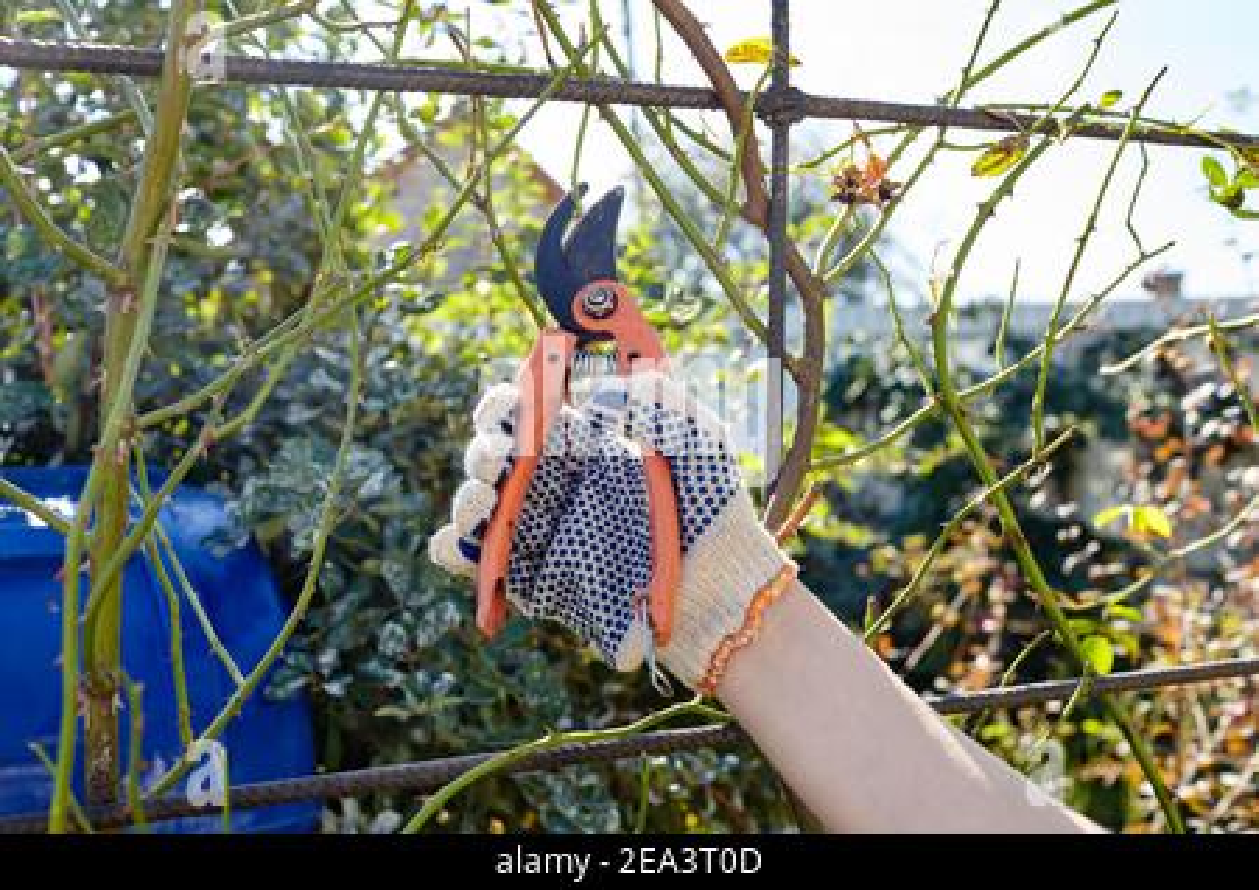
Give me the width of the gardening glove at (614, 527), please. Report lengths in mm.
About 112 mm.
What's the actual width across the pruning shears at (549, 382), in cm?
About 6.3 cm.
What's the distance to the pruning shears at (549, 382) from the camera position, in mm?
About 1188 mm.
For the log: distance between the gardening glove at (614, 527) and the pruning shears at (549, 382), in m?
About 0.072 m.
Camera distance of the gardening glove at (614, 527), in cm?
About 120.6 cm.
